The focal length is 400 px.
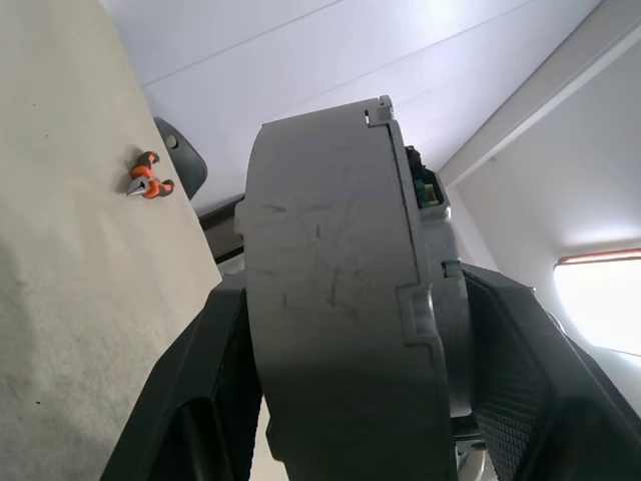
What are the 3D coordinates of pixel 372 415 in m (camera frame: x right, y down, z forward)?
(0.009, 0.030, 0.068)

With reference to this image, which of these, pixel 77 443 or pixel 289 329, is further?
pixel 77 443

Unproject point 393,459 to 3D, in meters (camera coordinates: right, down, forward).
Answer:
(0.013, 0.038, 0.067)

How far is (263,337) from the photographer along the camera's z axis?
7.0 cm

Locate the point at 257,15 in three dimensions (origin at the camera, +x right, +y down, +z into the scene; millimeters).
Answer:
(-125, -466, 801)

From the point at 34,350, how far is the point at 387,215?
0.204 meters

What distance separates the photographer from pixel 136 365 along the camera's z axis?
274 millimetres

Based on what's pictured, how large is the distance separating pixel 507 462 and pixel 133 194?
42.3 centimetres

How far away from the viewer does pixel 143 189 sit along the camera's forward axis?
16.48 inches

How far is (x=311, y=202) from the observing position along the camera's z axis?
77 mm

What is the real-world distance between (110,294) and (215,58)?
28.76 inches

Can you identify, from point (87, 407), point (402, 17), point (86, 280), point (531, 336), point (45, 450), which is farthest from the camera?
point (402, 17)

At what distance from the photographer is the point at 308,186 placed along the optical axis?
0.079 meters

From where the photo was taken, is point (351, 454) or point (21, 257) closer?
point (351, 454)

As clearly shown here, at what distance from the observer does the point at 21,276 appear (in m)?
0.207

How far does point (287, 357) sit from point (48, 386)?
18.6cm

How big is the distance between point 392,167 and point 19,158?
27.2 cm

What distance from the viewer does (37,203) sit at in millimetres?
247

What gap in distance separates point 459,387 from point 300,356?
3.3cm

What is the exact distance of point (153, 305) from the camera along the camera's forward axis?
345 mm

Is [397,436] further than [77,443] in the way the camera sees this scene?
No

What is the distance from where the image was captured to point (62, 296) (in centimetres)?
23.1

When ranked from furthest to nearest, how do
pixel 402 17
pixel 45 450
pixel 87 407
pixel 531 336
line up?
pixel 402 17
pixel 87 407
pixel 45 450
pixel 531 336
